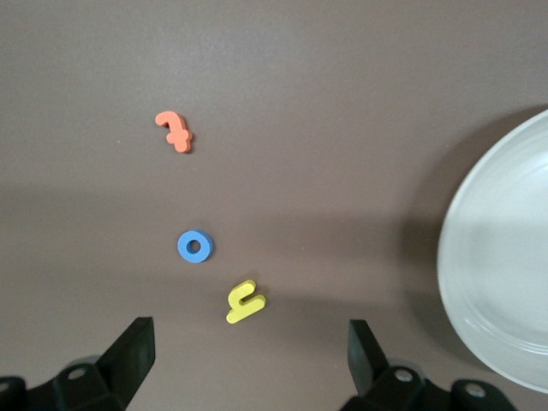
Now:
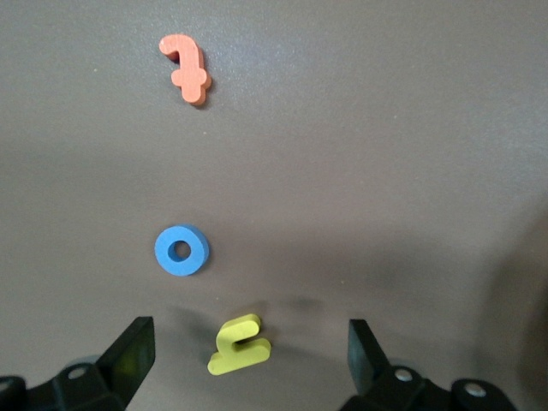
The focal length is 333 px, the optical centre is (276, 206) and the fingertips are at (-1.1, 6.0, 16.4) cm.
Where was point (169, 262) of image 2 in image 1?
[188, 255]
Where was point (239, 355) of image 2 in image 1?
[244, 307]
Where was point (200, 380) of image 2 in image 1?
[222, 328]
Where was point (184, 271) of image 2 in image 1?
[198, 259]
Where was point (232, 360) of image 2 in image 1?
[241, 311]
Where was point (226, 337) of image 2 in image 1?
[234, 297]
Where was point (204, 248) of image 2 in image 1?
[209, 243]
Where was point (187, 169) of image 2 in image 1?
[189, 193]
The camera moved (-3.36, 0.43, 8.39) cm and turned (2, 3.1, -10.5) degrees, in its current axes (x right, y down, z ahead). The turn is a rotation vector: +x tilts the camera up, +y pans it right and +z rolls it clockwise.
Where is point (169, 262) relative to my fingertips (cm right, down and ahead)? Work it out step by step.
Same point in image 1: (188, 255)
Lens distortion: small
Corrected for the turn = (188, 255) rotated by (-2, -3.1, 10.5) degrees = (159, 249)
Parallax in y = 249 - 262 = -13 px
Pixels from centre = 249 - 206 = 43 px
Depth = (focal length * move down - pixels from centre * move ahead) / parallax = (333 * 0.43 - 43 * 8.39) / (-13) = (143.19 - 360.77) / (-13) = -217.58 / (-13) = 16.7 cm
Right of the camera = (x - centre x) * depth / focal length = (169 - 276) * 16.7 / 333 = -5.4 cm
Down from the camera = (y - centre y) * depth / focal length = (262 - 206) * 16.7 / 333 = 2.8 cm
Offset = (right, down, depth) - fingertips = (-5.4, 2.8, 16.7) - (-1.1, 6.0, 16.4) = (-4.3, -3.2, 0.3) cm
Between the fingers? no
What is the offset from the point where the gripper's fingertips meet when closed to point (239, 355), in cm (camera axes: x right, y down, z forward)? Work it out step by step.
Same point in image 1: (244, 307)
Lens distortion: small
Corrected for the turn = (244, 307) rotated by (-2, -3.1, 10.5) degrees = (206, 311)
Parallax in y = 311 - 355 = -44 px
Pixels from centre = 311 - 206 = 105 px
Depth = (focal length * move down - pixels from centre * move ahead) / parallax = (333 * 0.43 - 105 * 8.39) / (-44) = (143.19 - 880.95) / (-44) = -737.76 / (-44) = 16.8 cm
Right of the camera = (x - centre x) * depth / focal length = (239 - 276) * 16.8 / 333 = -1.9 cm
Down from the camera = (y - centre y) * depth / focal length = (355 - 206) * 16.8 / 333 = 7.5 cm
Offset = (right, down, depth) - fingertips = (-1.9, 7.5, 16.8) - (-1.1, 6.0, 16.4) = (-0.8, 1.5, 0.4) cm
Between the fingers? maybe
